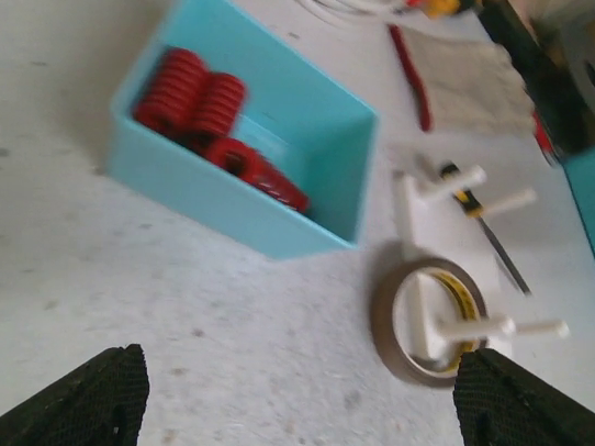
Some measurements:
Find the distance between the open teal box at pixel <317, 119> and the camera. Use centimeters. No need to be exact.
30 centimeters
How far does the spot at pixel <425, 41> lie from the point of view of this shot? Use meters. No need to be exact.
0.48 meters
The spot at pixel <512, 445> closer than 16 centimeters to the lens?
Yes
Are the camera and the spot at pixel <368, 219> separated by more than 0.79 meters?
No
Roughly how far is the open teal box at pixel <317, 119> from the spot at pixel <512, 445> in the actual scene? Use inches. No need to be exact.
10 inches
